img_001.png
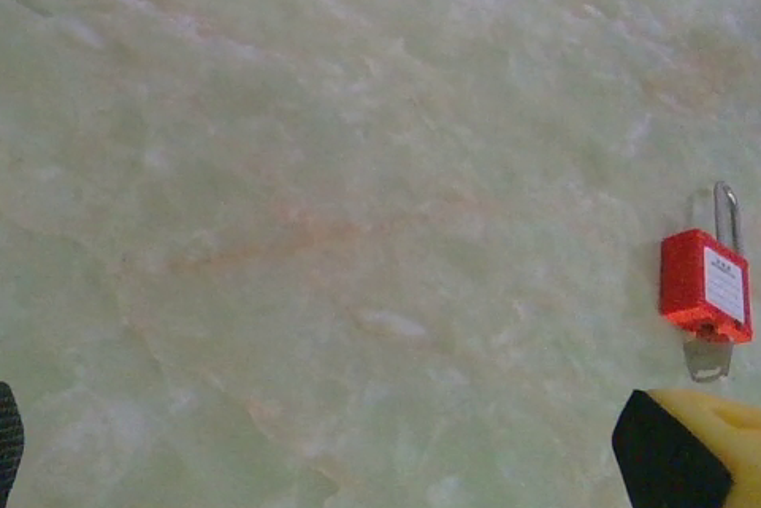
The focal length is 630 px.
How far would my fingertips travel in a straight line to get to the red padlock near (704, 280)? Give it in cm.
approx. 27.5 cm
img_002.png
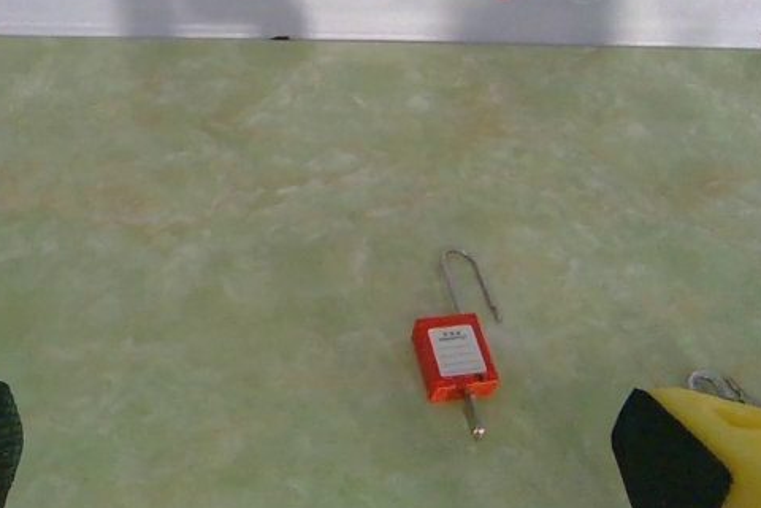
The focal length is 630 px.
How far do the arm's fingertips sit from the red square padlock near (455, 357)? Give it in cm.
approx. 28.4 cm
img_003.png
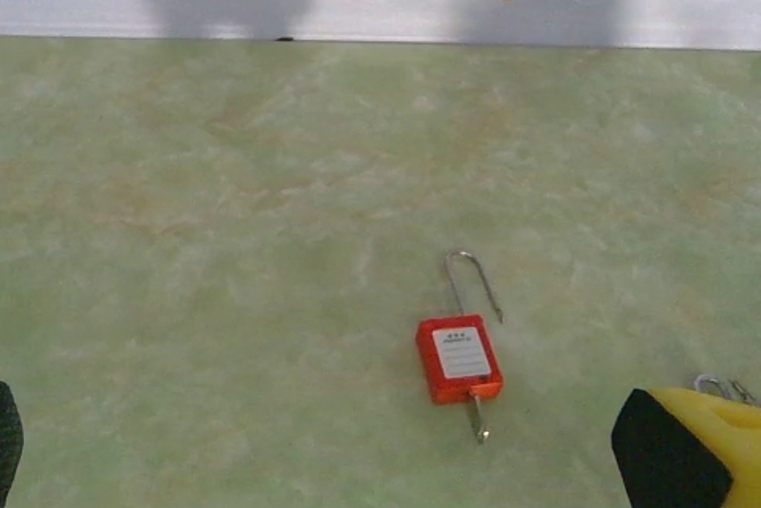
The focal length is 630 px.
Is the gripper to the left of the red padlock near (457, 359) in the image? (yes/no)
yes
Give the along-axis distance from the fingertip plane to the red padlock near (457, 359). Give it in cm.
approx. 19.6 cm
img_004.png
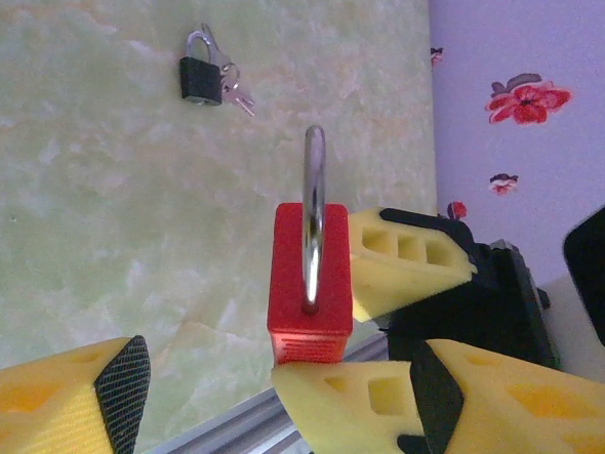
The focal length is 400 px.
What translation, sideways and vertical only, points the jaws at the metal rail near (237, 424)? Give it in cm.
3.4 cm to the left, 22.7 cm down
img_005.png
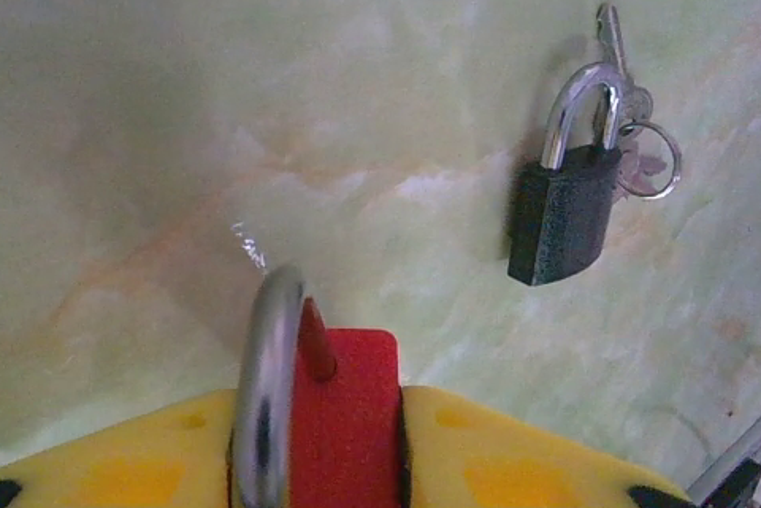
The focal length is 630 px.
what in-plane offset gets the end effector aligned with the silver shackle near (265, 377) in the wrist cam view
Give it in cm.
0.6 cm to the left, 2.3 cm up
